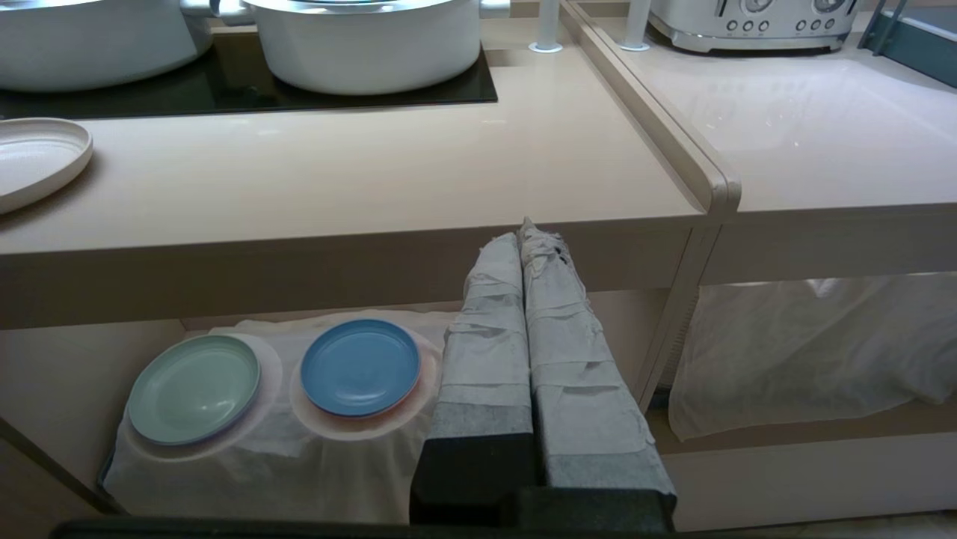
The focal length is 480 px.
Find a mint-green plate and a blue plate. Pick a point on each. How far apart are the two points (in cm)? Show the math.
Mint-green plate: pixel (197, 384), depth: about 78.1 cm
Blue plate: pixel (360, 361), depth: about 81.2 cm
Difference across the image: about 26.2 cm
Depth difference = 81.2 - 78.1 = 3.1 cm
Distance = sqrt(difference across the image^2 + depth difference^2) = sqrt(26.2^2 + 3.1^2) = 26.4 cm
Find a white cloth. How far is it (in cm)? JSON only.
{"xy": [822, 349], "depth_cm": 76.5}
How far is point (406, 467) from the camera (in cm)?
73.5
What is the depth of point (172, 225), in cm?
42.8
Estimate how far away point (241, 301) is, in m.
0.459
